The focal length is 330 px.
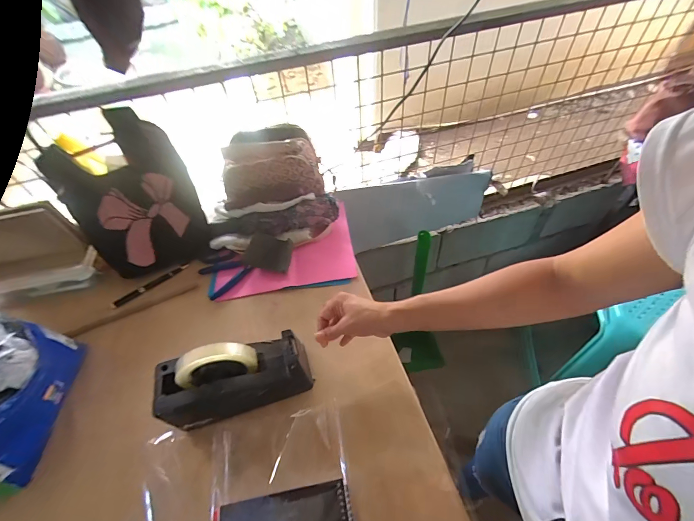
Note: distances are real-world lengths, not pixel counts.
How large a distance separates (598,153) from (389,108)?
1021mm

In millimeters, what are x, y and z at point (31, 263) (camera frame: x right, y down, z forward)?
(-621, 6, 648)

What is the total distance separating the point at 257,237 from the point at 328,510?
1.595 ft

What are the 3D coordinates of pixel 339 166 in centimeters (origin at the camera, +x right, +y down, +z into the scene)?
(-2.0, -26.0, 91.1)

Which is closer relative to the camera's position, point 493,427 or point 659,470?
point 659,470

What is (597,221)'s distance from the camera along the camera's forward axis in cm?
144.5

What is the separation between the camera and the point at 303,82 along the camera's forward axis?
695 mm

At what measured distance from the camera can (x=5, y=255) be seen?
62.7 centimetres

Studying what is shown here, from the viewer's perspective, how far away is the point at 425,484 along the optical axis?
1.426ft

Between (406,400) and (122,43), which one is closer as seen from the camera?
(406,400)

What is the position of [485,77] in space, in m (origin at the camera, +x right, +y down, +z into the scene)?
(0.361, -0.476, 0.853)

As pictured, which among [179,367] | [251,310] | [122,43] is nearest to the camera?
[179,367]

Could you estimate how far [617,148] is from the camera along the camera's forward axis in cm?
130.0

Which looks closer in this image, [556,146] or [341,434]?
[341,434]

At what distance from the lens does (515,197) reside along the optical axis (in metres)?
1.26

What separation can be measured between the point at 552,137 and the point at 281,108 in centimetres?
94.6

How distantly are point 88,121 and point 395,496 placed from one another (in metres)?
0.83

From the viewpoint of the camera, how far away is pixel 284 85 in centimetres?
69.8

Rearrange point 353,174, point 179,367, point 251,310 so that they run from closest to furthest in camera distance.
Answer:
point 179,367 < point 251,310 < point 353,174

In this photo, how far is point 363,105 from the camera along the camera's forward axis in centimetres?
78.3

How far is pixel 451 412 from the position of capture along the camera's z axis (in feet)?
4.30

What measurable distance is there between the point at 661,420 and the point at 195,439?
0.54m

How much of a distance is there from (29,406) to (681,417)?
666 mm
